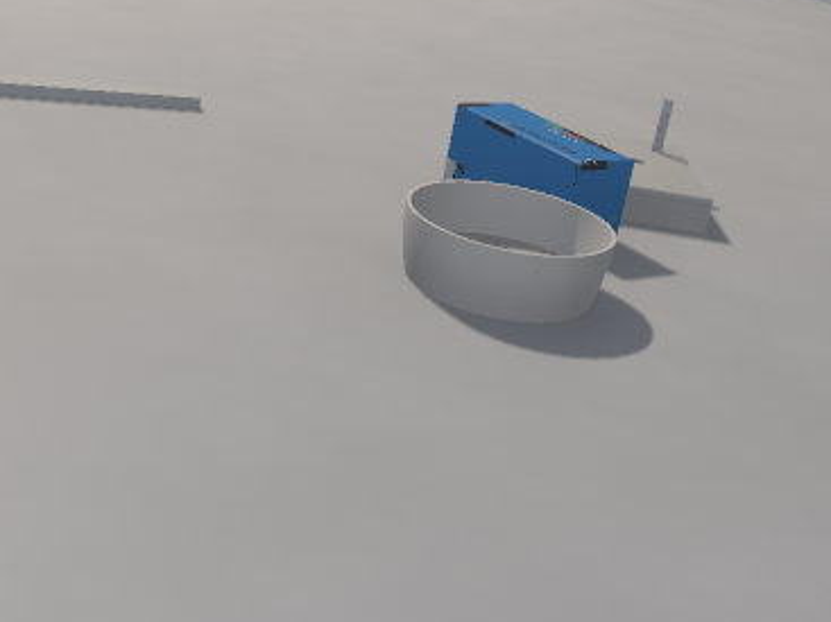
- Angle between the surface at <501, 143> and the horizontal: 90°
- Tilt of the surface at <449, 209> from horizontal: 83°
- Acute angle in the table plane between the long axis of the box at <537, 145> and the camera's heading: 41°
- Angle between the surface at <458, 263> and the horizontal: 84°
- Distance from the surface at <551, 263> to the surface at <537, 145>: 9 cm
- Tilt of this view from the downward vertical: 68°
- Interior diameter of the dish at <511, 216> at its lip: 6 cm
